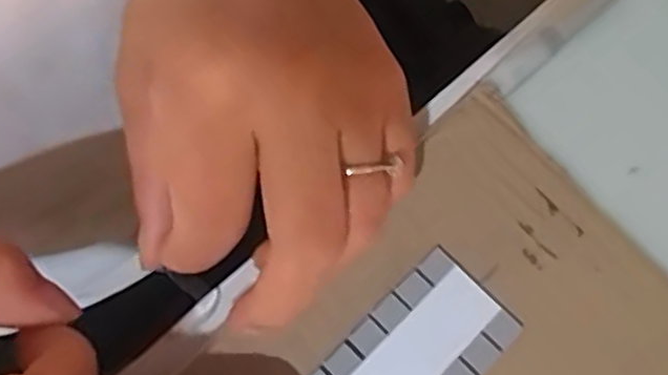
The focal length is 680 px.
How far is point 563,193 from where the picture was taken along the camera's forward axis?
0.737 feet

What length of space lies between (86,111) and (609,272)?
20.2cm

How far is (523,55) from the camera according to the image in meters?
0.245

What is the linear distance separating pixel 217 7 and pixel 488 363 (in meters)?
0.134

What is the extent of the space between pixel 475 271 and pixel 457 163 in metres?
0.038

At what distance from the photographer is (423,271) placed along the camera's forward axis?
226 millimetres

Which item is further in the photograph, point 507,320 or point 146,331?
point 146,331

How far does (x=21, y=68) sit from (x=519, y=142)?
0.530ft

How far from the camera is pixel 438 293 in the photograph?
22.3 cm

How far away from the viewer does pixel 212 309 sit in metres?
0.244

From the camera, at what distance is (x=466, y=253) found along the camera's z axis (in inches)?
8.89

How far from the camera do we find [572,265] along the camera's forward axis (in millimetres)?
220

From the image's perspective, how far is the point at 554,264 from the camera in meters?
0.221

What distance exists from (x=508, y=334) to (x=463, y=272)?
0.082ft

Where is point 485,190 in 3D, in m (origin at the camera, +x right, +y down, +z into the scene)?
(0.053, 0.001, 0.230)

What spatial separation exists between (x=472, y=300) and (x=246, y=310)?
70 millimetres

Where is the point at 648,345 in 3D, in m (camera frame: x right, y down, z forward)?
(0.104, 0.053, 0.210)

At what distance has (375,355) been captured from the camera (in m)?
0.222

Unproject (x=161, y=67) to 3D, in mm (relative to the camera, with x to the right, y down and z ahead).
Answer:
(-42, -31, 189)
